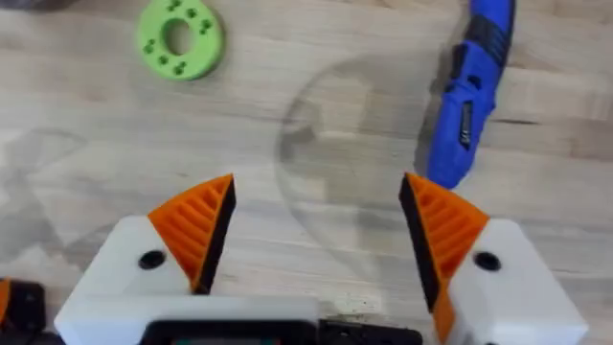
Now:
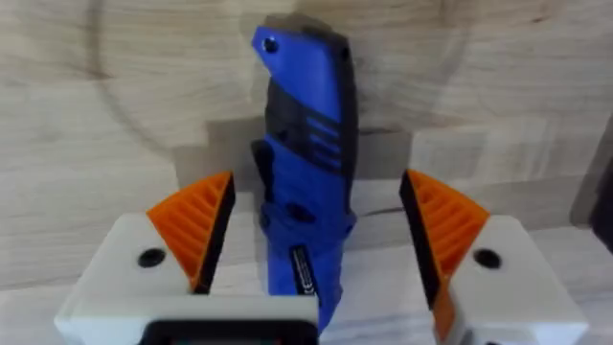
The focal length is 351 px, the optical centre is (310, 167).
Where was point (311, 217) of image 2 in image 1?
[481, 85]
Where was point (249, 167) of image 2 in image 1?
[437, 71]
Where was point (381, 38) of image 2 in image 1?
[523, 14]
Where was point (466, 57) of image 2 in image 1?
[566, 33]
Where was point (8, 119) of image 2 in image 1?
[333, 18]
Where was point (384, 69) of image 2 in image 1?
[522, 30]
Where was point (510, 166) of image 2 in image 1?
[587, 107]
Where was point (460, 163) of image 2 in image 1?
[556, 97]
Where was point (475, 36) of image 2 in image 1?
[571, 22]
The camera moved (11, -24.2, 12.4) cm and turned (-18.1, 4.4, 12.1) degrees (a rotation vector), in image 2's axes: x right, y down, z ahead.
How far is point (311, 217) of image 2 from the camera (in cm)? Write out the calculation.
In image 1: (481, 85)
Lens distortion: small
Without the rotation = (481, 85) rotated by (18.1, -4.4, -12.1) degrees = (436, -78)
Shift in y = -78 - 217 = -295 px
Pixels from centre = -78 - 167 = -245 px
Depth = (focal length * move down - pixels from centre * move ahead) / shift = (351 * (-24.2) - (-245) * 12.4) / (-295) = (-8494.2 - (-3038)) / (-295) = -5456.2 / (-295) = 18.5 cm
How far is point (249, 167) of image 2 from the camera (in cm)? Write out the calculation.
In image 1: (437, 71)
Lens distortion: small
Without the rotation = (437, 71) rotated by (18.1, -4.4, -12.1) degrees = (387, -86)
Shift in y = -86 - 167 = -253 px
Pixels from centre = -86 - 167 = -253 px
Depth = (focal length * move down - pixels from centre * move ahead) / shift = (351 * (-24.2) - (-253) * 12.4) / (-253) = (-8494.2 - (-3137.2)) / (-253) = -5357 / (-253) = 21.2 cm
